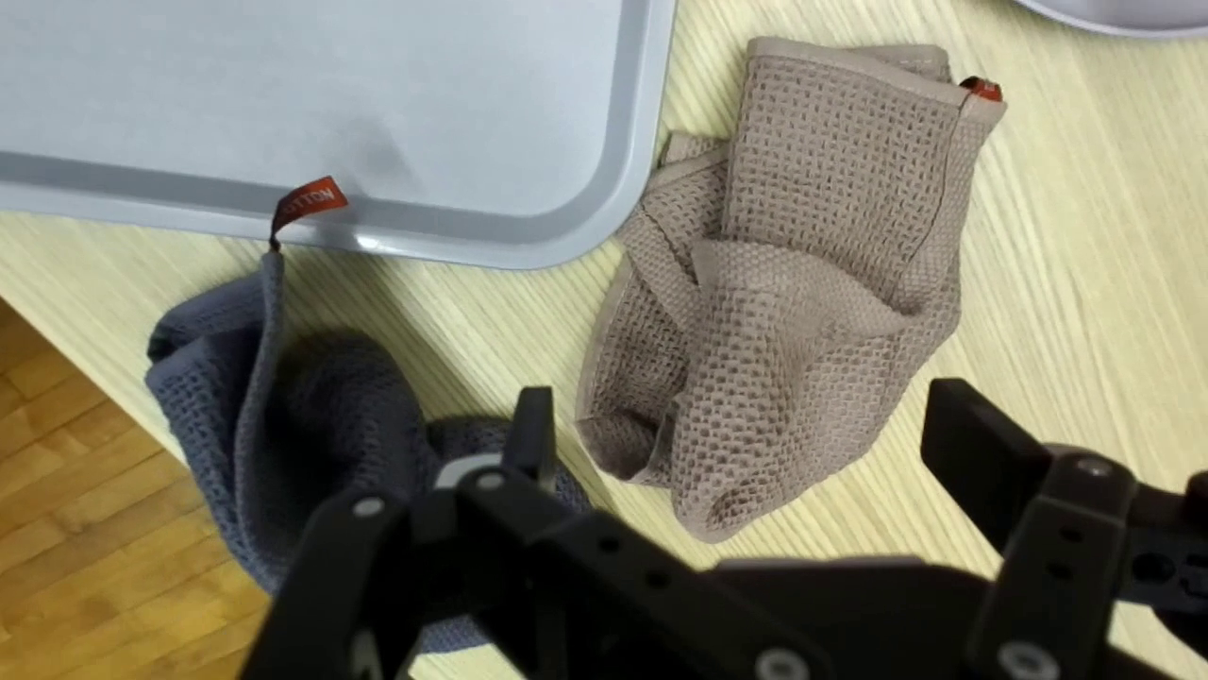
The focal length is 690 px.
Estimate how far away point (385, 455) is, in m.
0.282
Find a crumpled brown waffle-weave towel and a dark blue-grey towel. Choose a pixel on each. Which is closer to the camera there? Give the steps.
Crumpled brown waffle-weave towel: pixel (841, 161), depth ≈ 26.1 cm
Dark blue-grey towel: pixel (369, 405), depth ≈ 28.9 cm
Compare the depths: 26.1 < 28.9
Closer: crumpled brown waffle-weave towel
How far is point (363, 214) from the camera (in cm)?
29.1
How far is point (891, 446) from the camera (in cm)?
35.2
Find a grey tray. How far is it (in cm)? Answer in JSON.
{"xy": [377, 113], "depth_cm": 28.3}
